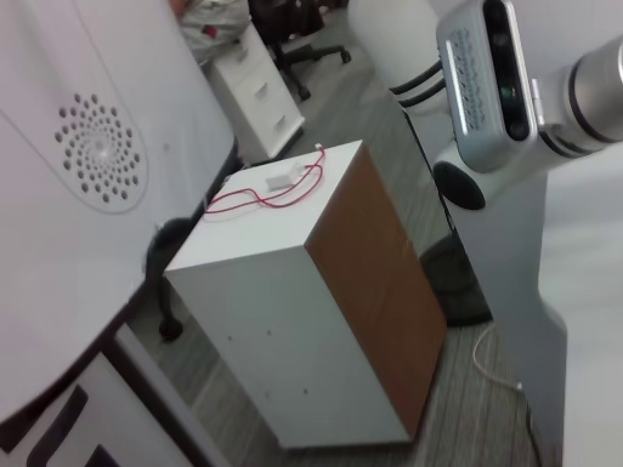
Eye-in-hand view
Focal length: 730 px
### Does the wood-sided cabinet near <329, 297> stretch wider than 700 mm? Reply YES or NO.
NO.

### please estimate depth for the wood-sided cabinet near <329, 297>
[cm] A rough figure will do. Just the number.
120

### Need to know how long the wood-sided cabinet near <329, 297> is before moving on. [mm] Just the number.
627

